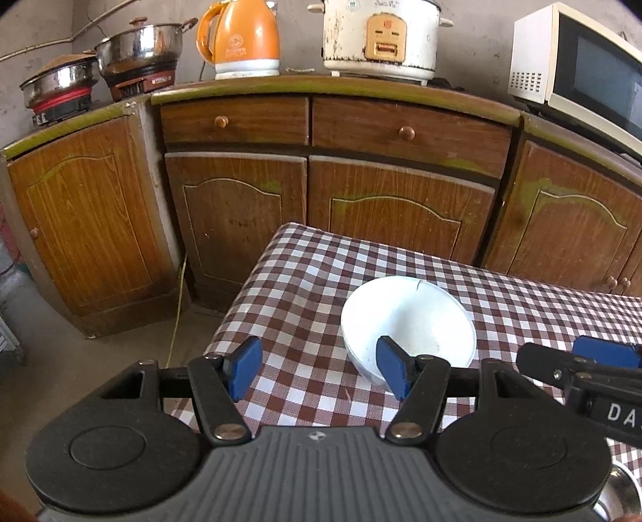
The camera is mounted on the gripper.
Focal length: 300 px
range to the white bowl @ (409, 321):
31 centimeters.
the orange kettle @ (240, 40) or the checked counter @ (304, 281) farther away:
The orange kettle.
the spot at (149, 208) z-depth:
68 centimeters.
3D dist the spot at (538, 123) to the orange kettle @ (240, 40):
64 centimeters.
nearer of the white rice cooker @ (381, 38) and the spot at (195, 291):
The white rice cooker @ (381, 38).
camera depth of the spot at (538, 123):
36 centimeters.
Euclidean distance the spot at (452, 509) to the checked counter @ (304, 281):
36 centimeters.
